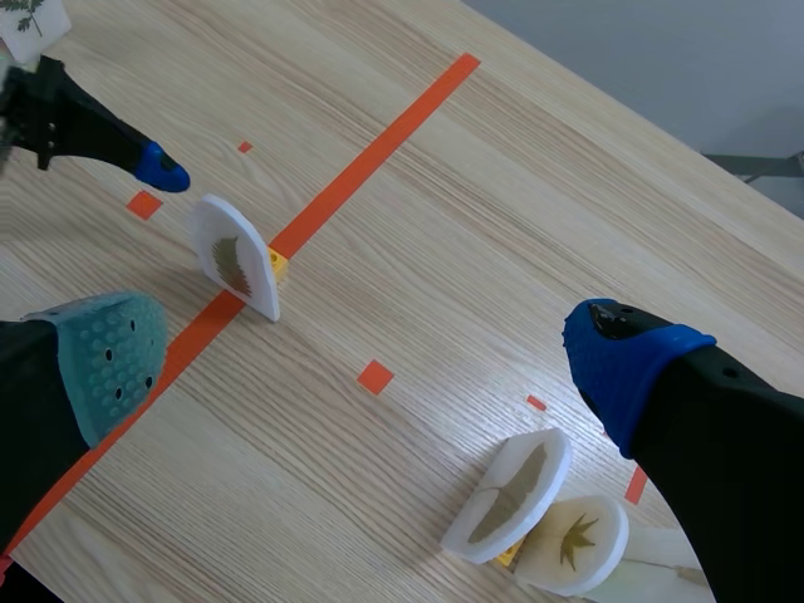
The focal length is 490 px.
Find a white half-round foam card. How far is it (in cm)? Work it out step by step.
Pixel: (518, 489)
Edge pixels: (471, 560), (556, 428)
Size in pixels = √((556 - 471)² + (560 - 428)²) = 157 px
Actual size ≈ 8.8 cm
Depth = focal length · actual size / size in pixels = 490 · 8.8 / 157 = 27.5 cm
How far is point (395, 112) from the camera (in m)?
0.45
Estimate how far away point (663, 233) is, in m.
0.45
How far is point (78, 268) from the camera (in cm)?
33.9
